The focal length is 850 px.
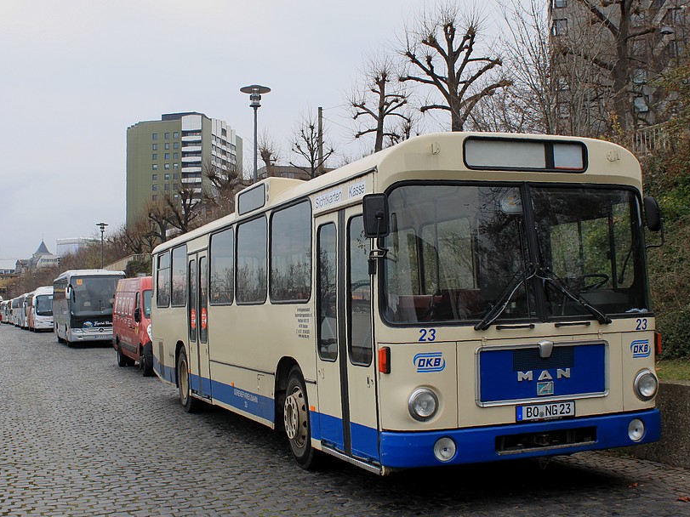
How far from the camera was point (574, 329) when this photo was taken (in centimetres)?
671

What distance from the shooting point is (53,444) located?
1032cm

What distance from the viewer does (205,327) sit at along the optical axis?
12059mm

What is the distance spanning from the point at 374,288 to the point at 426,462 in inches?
53.5

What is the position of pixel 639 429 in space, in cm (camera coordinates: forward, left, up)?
(691, -239, -139)

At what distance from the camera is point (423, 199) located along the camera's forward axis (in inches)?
259

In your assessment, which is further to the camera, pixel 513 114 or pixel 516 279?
pixel 513 114

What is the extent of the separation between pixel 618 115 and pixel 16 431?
52.7 feet

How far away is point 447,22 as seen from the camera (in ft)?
88.9

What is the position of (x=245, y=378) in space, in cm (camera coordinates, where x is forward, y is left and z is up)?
(1006, 118, -143)

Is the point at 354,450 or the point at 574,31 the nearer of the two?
the point at 354,450

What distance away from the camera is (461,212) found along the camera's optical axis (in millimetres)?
6635

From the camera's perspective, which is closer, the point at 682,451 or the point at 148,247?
the point at 682,451

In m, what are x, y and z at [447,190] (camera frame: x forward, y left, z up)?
(6.66, -0.81, 0.54)

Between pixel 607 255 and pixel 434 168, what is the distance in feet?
5.41

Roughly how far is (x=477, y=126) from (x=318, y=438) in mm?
14382

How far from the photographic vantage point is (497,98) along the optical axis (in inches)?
884

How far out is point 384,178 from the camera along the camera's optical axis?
6.57 m

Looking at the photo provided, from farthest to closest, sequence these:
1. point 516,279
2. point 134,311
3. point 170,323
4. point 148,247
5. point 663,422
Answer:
point 148,247 → point 134,311 → point 170,323 → point 663,422 → point 516,279

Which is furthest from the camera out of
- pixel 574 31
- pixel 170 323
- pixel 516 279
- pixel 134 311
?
pixel 134 311

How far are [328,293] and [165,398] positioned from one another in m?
8.77

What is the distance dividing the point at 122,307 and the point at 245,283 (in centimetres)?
1519

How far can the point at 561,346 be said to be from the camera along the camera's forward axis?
262 inches
